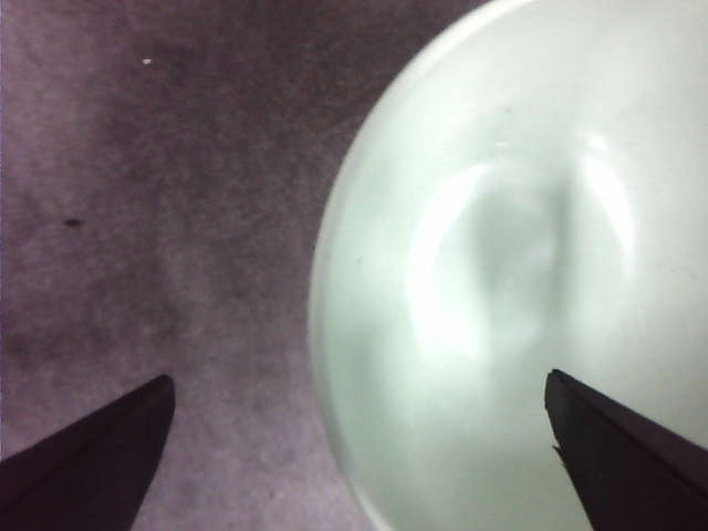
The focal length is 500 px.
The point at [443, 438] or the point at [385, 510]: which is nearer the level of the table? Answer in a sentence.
The point at [443, 438] is lower.
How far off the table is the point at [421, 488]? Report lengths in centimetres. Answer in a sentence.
It's 3.8 cm up.
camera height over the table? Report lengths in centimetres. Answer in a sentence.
It's 14.9 cm up.
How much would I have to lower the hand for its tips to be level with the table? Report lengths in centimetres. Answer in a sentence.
The drop is 2.9 cm.
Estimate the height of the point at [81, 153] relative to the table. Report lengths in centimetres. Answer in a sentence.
It's 0.0 cm up.
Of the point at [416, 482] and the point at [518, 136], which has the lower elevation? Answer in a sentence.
It's the point at [518, 136].
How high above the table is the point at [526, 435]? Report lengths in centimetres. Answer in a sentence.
It's 1.5 cm up.
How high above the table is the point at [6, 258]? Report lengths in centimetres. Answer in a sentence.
Its height is 0.0 cm.
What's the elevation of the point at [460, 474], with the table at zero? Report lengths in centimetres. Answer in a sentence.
It's 2.9 cm up.
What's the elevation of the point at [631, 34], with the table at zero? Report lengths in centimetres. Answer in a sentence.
It's 4.4 cm up.
